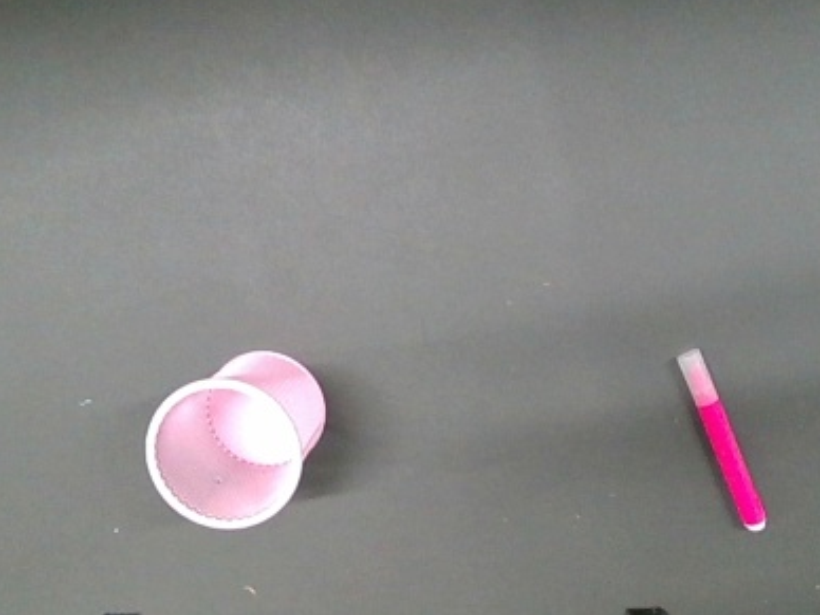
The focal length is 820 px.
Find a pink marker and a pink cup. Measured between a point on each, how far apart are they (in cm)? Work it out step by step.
Pink marker: at (751, 506), depth ≈ 53.9 cm
Pink cup: at (233, 436), depth ≈ 53.3 cm
Offset across the image ≈ 34.3 cm
Depth offset = 53.9 - 53.3 = 0.6 cm
Total distance = sqrt(offset across the image^2 + depth offset^2) = sqrt(34.3^2 + 0.6^2) = 34.3 cm
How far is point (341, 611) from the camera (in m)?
0.59
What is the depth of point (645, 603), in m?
0.57
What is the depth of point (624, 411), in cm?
54.4
